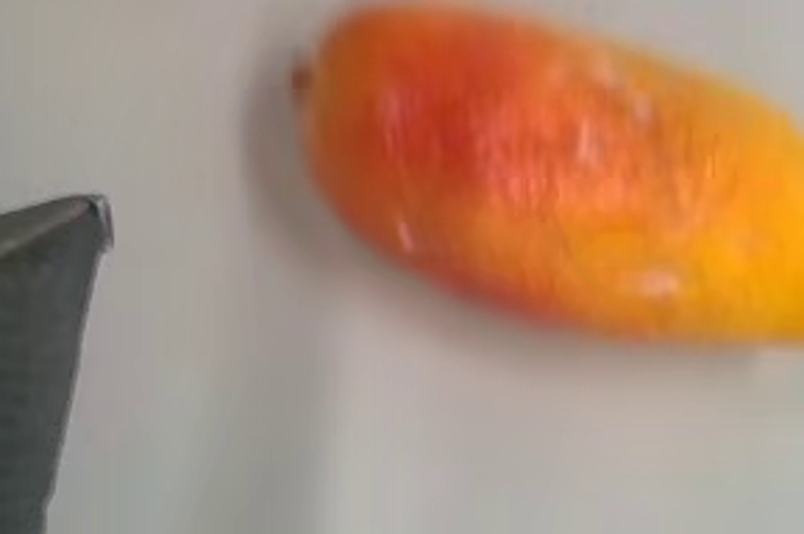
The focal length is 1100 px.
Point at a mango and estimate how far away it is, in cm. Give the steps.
Position in the image: (571, 176)
Edges: (547, 322), (625, 49)
Size in pixels = √((625 - 547)² + (322 - 49)²) = 284 px
Physical size ≈ 5.1 cm
Depth = focal length · physical size / size in pixels = 1100 · 5.1 / 284 = 19.8 cm
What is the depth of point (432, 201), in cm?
18.0
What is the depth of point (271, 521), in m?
0.185
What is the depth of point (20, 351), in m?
0.081
